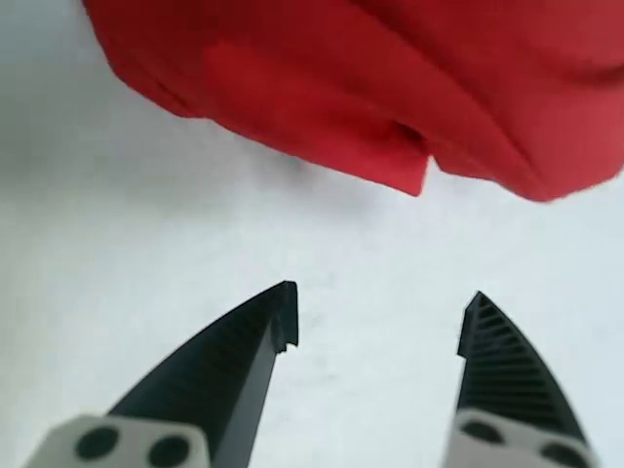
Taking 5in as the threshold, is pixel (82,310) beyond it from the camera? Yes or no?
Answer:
Yes
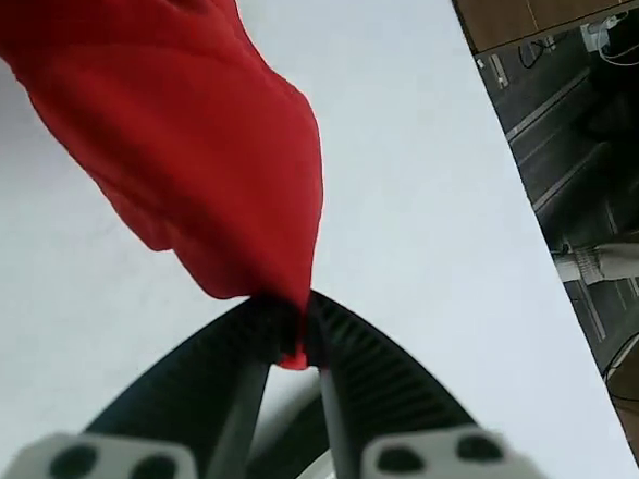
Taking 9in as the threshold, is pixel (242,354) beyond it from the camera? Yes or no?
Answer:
No
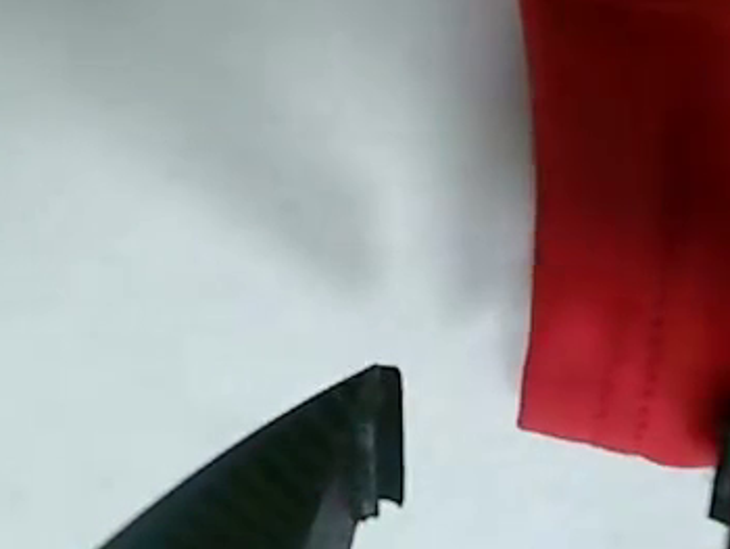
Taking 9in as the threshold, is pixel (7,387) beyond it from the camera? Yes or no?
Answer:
No
